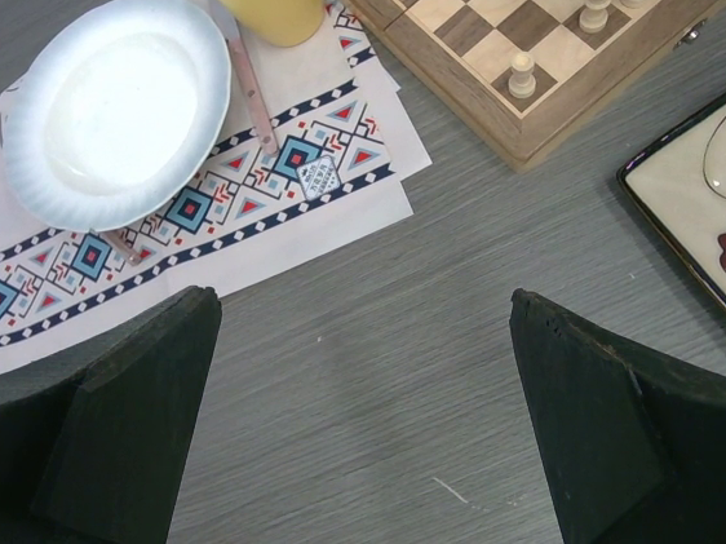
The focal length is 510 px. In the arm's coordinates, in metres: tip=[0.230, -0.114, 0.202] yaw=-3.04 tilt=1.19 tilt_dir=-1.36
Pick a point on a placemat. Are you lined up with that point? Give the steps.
Placemat: at (89, 261)
Where the gripper would land if lowered vertically: (445, 348)
Offset right in the picture ≈ -0.288 m
Offset up in the picture ≈ 0.076 m
Picture right, in the arm's axes = (cos(yaw), sin(yaw)) = (cos(-3.04), sin(-3.04)) = (-0.995, -0.101)
Picture up, in the arm's axes = (-sin(yaw), cos(yaw)) = (0.101, -0.995)
Move = offset right * picture right + offset up * picture up = -0.288 * (-0.995, -0.101) + 0.076 * (0.101, -0.995) = (0.294, -0.047) m
Goal = tip + move = (0.230, -0.114) + (0.294, -0.047) = (0.524, -0.161) m
Distance to move = sqrt(0.294^2 + (-0.047)^2) = 0.298 m
Lined up (within 0.02 m)? 0.298 >= 0.02, so no
